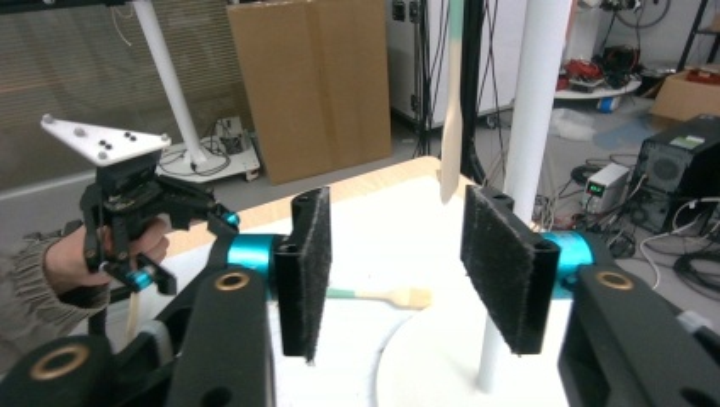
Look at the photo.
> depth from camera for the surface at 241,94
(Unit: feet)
Its depth is about 7.9 ft.
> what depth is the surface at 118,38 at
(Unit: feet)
About 6.8 ft from the camera.
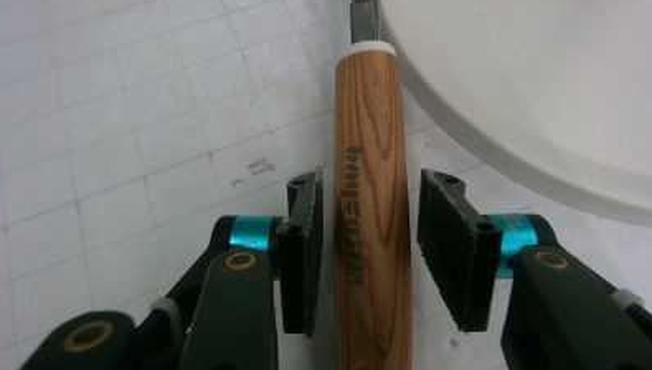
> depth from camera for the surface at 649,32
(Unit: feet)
Its depth is about 0.4 ft.
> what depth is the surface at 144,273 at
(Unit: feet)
About 0.4 ft from the camera.
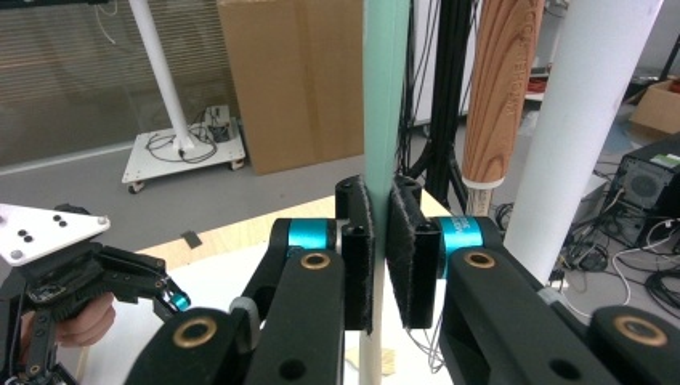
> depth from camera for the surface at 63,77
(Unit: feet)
Its depth is about 6.7 ft.
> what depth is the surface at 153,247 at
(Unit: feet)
About 2.0 ft from the camera.
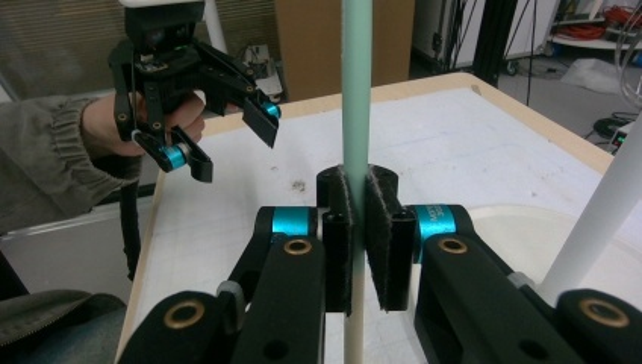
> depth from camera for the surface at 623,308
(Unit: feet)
Its depth is about 0.2 ft.
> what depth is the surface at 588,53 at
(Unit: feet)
About 7.4 ft from the camera.
